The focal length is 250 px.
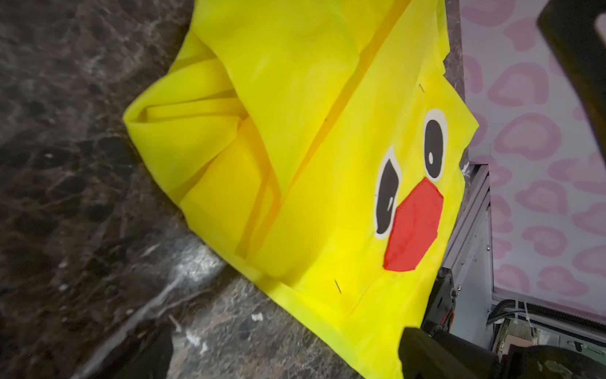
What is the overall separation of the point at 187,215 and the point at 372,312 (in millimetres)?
146

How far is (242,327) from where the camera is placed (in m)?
0.117

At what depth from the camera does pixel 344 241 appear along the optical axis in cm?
13.7

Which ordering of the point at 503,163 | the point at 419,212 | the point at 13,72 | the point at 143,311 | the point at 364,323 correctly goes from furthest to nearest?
1. the point at 503,163
2. the point at 419,212
3. the point at 364,323
4. the point at 143,311
5. the point at 13,72

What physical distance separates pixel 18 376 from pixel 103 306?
0.082 feet

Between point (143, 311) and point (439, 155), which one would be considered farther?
point (439, 155)

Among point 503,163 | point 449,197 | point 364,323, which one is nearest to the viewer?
point 364,323

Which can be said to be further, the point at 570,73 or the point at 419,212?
the point at 419,212

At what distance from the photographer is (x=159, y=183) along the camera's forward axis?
3.23 inches

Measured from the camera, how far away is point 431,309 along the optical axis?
0.281 meters

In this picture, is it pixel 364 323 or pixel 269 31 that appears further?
pixel 364 323

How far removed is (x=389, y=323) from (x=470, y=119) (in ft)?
0.712

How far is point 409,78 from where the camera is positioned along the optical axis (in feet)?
0.557

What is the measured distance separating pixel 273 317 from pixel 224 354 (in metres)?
0.030

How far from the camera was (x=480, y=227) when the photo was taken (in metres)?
0.436

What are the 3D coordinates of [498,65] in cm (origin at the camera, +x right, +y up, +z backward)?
(27.4, 16.2, -37.5)

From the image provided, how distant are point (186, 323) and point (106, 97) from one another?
0.084m

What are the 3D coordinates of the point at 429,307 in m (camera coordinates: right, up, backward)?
(0.138, -0.123, -0.278)

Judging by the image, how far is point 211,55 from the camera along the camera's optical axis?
0.283 feet

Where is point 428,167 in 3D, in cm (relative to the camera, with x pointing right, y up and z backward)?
(10.5, 1.7, -21.8)

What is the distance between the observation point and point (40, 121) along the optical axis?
0.215 feet

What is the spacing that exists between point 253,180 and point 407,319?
7.78 inches

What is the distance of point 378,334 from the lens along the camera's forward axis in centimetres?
18.5
